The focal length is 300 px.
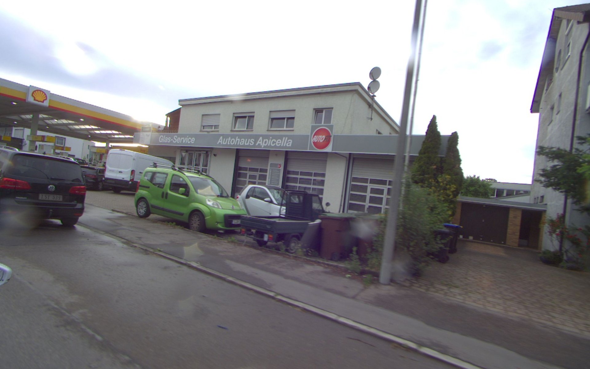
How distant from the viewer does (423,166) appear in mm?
13013

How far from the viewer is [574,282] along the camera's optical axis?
8550 millimetres

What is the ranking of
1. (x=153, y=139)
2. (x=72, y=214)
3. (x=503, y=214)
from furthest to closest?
(x=153, y=139) → (x=503, y=214) → (x=72, y=214)

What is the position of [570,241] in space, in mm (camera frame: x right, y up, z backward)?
(10917, -1884, -12084)

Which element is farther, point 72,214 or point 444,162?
point 444,162

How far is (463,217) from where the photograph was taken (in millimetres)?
18532

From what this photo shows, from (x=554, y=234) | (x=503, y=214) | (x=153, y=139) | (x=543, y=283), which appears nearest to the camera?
(x=543, y=283)

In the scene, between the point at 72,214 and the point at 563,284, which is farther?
the point at 563,284

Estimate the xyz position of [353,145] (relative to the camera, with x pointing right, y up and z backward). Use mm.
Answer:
(2968, 2389, -15860)

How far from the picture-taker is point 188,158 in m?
24.0

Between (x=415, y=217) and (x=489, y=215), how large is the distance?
540 inches

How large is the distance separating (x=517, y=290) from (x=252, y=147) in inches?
614

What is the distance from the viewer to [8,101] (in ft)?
75.5

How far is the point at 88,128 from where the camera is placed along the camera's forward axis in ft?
118

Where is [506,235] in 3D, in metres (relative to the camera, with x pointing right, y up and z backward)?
(12.05, -2.36, -17.39)

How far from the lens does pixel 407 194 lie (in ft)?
22.0

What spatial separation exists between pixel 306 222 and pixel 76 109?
2496 centimetres

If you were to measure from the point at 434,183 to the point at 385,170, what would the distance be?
4.49m

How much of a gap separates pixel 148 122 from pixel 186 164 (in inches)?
360

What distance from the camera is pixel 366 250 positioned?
7.51 meters

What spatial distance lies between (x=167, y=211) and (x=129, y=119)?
2280cm

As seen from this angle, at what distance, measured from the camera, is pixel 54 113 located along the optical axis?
25.4 m
